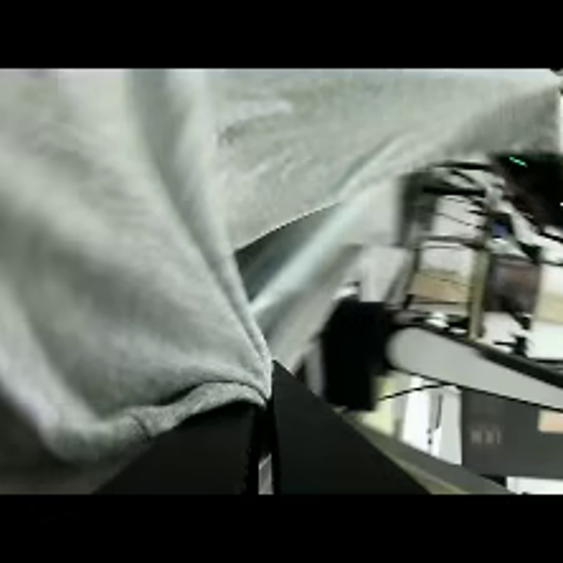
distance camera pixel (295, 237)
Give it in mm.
Around 688mm
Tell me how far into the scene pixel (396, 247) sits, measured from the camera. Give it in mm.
Around 1168mm
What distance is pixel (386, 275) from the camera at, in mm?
Around 1127mm
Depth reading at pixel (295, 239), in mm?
Around 689mm
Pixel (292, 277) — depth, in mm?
Around 678mm
